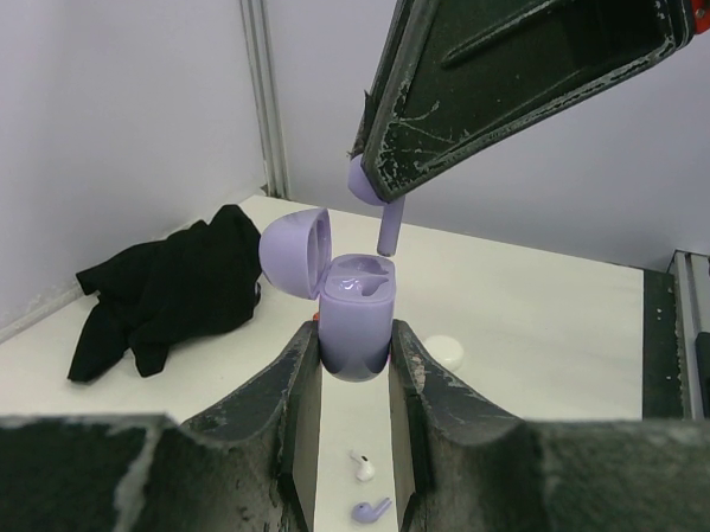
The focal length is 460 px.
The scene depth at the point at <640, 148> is 64.8 centimetres.
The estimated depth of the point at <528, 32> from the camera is 11.4 centimetres.
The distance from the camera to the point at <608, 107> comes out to 64.3 centimetres.
